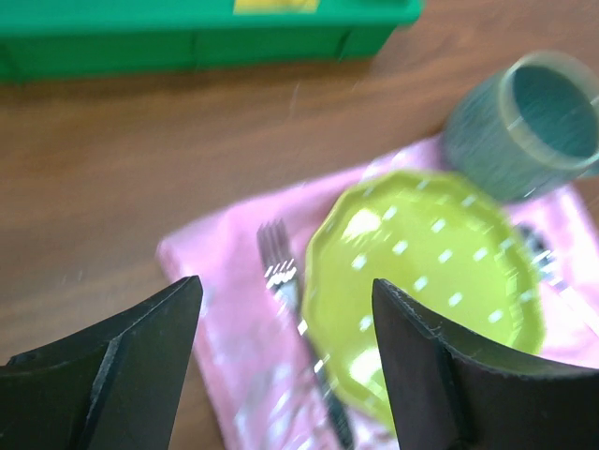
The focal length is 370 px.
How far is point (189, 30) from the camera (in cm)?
24.8
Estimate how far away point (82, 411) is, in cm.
6.9
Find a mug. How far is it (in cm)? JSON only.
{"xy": [520, 136], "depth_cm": 24.7}
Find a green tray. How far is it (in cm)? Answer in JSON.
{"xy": [51, 37], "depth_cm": 23.0}
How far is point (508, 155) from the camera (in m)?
0.258
